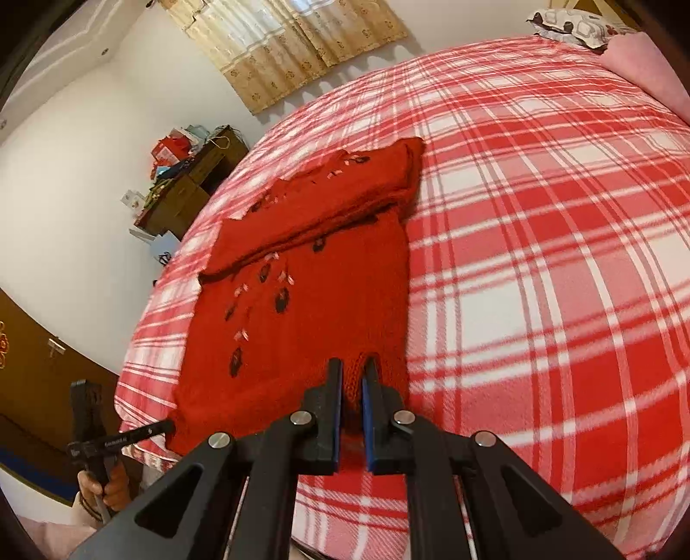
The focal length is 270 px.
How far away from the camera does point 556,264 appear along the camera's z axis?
0.137 meters

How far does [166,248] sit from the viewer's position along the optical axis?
178.2cm

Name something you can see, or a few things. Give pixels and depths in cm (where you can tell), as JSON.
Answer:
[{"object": "cluttered wooden cabinet", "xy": [189, 185], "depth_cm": 161.9}, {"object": "pillow", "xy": [573, 21]}, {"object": "red sweater", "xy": [301, 297], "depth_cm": 25.6}, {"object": "bed", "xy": [538, 258], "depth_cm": 14.7}]

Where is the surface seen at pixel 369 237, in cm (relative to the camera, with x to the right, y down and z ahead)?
(2.1, -5.6, 24.9)

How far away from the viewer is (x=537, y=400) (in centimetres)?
10.7

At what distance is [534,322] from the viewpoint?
13.0cm

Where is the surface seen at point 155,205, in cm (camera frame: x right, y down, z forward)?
(-139.4, -65.7, 148.4)

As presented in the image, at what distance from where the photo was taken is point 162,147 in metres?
1.656

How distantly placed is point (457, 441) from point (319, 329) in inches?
6.47

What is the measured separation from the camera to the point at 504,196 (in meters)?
0.192

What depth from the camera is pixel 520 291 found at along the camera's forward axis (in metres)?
0.145

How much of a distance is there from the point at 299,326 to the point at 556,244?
0.221 meters

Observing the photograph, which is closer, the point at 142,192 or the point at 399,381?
the point at 399,381

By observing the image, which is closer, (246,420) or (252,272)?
(246,420)

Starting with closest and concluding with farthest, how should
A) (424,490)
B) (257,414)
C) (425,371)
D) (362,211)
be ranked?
1. (424,490)
2. (425,371)
3. (257,414)
4. (362,211)

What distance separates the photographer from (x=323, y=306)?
0.234m

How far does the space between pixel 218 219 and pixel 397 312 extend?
1.935 ft

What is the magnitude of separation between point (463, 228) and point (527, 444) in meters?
0.166
